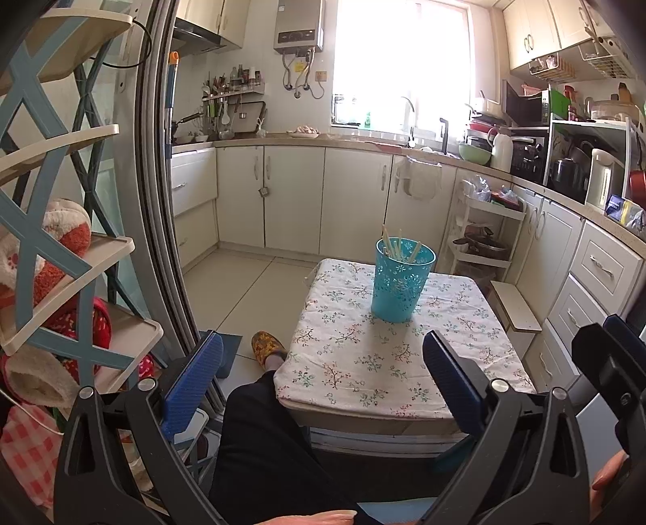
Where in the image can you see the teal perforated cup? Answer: 404,283
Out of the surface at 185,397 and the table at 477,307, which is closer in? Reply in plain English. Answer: The surface at 185,397 is closer.
